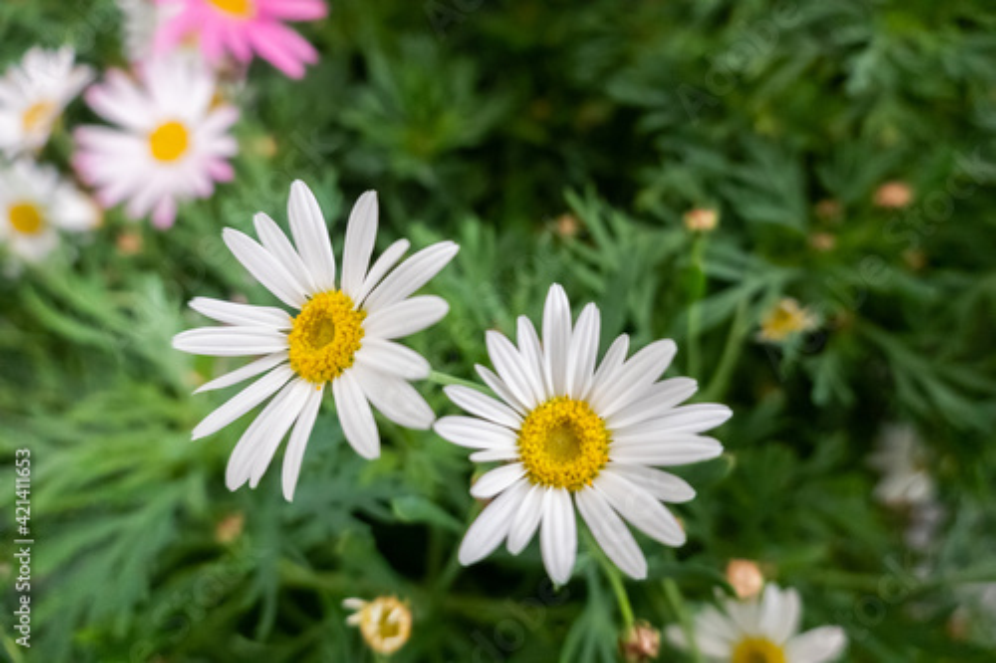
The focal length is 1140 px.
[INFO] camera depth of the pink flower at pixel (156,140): 27.9 cm
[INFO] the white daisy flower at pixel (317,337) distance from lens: 15.5 cm
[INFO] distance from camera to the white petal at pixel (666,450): 14.6 cm
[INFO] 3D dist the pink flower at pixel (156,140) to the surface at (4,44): 5.3 cm
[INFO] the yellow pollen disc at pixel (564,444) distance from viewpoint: 15.5 cm
